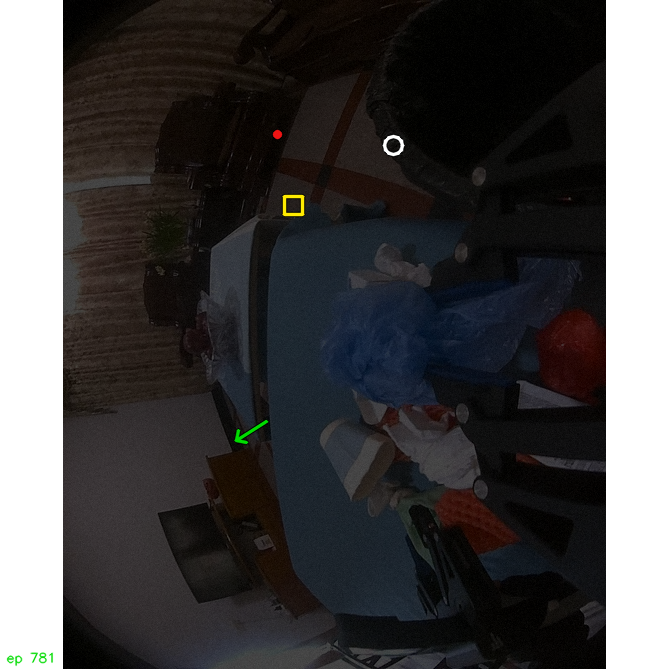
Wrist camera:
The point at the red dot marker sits 1.4 m from the camera.
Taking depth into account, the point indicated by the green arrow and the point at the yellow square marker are 3.1 m apart.
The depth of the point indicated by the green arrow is 3.1 m.
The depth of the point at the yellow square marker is 1.3 m.
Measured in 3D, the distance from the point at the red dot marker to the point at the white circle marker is 1.9 m.
